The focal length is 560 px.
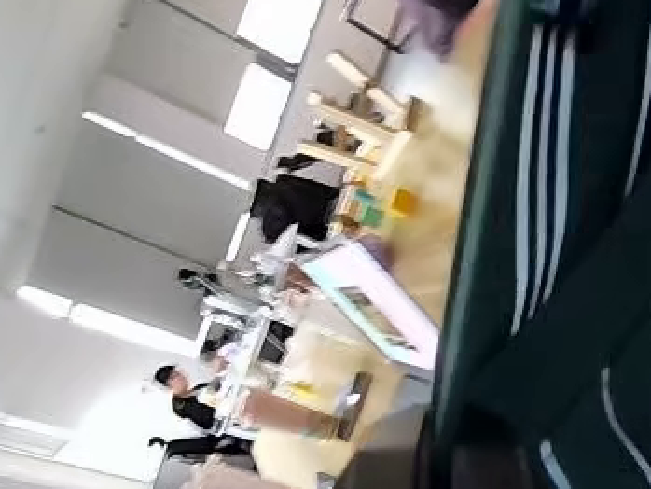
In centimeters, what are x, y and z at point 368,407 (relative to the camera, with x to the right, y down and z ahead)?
(6.6, 26.5, 89.9)

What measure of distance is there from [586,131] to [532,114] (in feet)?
0.046

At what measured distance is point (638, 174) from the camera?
11.4cm

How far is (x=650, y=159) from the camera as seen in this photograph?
0.116 m

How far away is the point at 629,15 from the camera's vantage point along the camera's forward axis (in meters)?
0.110

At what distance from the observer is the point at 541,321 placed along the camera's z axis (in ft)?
0.334

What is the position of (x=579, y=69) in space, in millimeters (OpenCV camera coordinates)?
(46, -31, 104)

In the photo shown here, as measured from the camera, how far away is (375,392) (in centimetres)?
89.6

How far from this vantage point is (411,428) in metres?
0.080

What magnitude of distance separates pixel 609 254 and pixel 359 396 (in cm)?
89.6

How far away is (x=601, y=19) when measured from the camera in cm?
10.6

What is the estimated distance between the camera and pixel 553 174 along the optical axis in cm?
10.2

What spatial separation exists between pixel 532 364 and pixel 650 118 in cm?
5.8

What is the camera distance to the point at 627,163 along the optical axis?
4.40 inches

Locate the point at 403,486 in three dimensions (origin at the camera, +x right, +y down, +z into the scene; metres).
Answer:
(0.009, 0.030, 0.067)
